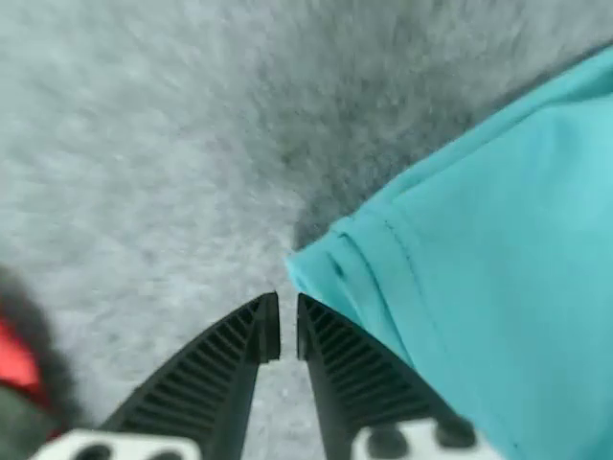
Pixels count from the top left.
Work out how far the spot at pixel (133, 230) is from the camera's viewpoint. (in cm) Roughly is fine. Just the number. 16
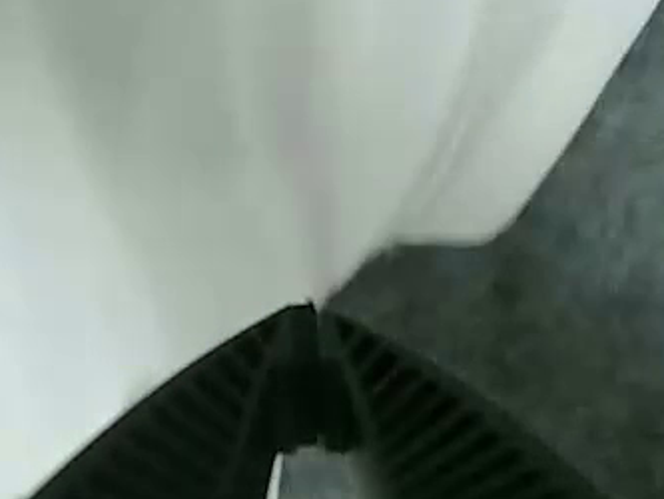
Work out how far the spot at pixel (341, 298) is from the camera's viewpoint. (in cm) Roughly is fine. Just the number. 17
